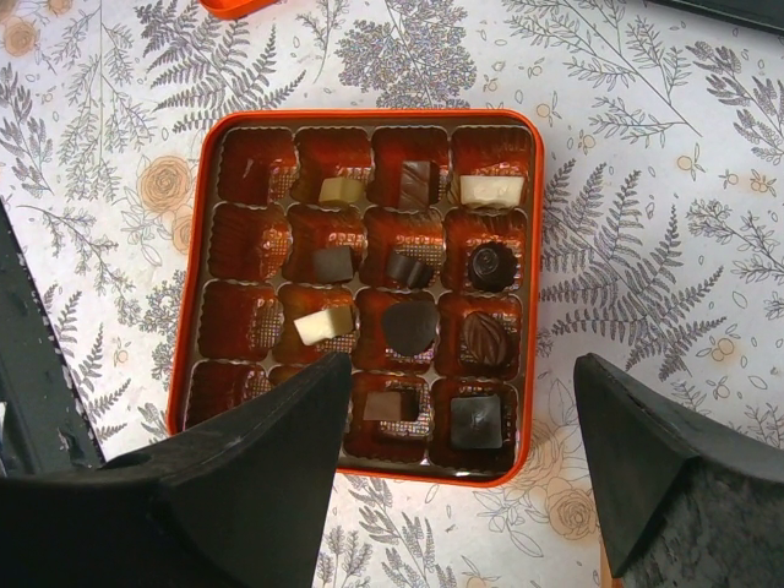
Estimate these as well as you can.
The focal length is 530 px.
When carrying the ribbed brown chocolate @ <486, 337> past obstacles, does the arm need more clearance than with the tray @ <273, 152>?
=> no
Suppose a light puff of air blows the ribbed brown chocolate @ <486, 337> slightly toward the camera's right. Do the ribbed brown chocolate @ <486, 337> and the cream-white rectangular chocolate @ <327, 324> end up closer together or further apart?
=> further apart
Would someone who claims the tray @ <273, 152> lies left of the image centre be mistaken?
=> no
Would someone be mistaken to describe the tray @ <273, 152> as bigger than the ribbed brown chocolate @ <486, 337>?
=> no
Would someone who claims the tray @ <273, 152> lies left of the image centre be mistaken?
=> no
Reading the image from right to left, which do you come to first, the ribbed brown chocolate @ <486, 337> or the cream-white rectangular chocolate @ <327, 324>?
=> the ribbed brown chocolate
